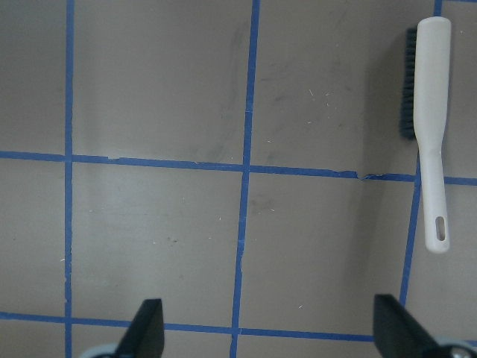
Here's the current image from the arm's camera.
- gripper-frame vertical shift to the brush at <428, 42>: 19.1 centimetres up
- left/right shift for the brush at <428, 42>: 20.4 centimetres to the right
- the brush at <428, 42> distance along gripper axis: 26.3 centimetres
